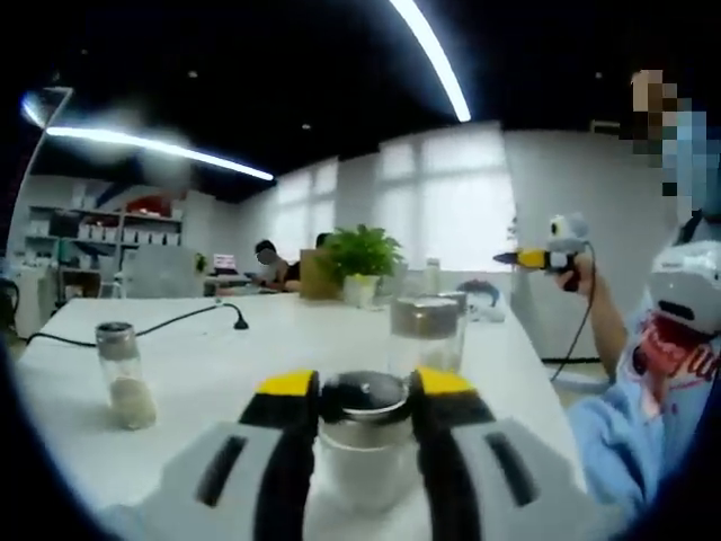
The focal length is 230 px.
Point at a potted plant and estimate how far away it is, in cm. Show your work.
Pixel: (362, 254)
Opposite edges: (338, 284), (381, 229)
Size in pixels = √((381 - 338)² + (284 - 229)²) = 70 px
True size ≈ 33.4 cm
Distance from the camera = focal length · true size / size in pixels = 230 · 33.4 / 70 = 109.7 cm
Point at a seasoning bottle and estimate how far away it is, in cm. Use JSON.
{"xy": [424, 321], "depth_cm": 16.3}
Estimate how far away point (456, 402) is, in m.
0.071
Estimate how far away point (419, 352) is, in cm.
16.1
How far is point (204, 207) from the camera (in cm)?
427.6
